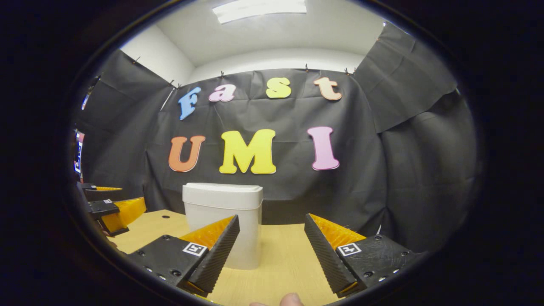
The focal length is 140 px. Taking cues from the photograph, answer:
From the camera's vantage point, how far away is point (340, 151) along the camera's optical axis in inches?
28.96

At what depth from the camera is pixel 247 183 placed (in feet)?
2.53

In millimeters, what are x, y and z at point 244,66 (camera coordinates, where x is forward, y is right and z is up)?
(1538, -440, 1531)

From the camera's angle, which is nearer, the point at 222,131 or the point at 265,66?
the point at 222,131

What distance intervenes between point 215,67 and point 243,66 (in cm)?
60.2

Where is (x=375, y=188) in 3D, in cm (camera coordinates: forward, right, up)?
(64.4, 62.0, -21.8)

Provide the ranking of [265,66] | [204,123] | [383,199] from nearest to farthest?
[383,199], [204,123], [265,66]

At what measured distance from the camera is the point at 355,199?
67.0 centimetres

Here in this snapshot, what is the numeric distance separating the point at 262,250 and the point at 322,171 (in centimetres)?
55.8

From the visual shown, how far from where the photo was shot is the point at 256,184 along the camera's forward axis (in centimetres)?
76.2

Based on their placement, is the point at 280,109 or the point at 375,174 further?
the point at 280,109

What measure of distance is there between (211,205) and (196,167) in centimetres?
65.1

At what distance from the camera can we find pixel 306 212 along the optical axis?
71.0cm

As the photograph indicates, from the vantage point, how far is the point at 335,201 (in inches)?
27.65

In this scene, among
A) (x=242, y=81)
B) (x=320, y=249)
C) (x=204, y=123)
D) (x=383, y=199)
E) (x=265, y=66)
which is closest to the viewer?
(x=320, y=249)

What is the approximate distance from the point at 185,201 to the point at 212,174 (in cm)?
55.3

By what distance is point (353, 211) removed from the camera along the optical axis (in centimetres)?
65.9

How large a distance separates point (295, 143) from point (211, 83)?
3.489ft

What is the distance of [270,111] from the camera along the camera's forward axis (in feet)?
2.90

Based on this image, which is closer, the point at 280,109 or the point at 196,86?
the point at 280,109

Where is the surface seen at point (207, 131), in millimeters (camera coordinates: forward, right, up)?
(866, -475, 208)

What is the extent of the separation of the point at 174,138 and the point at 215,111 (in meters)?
0.42

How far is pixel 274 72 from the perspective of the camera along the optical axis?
0.99 m
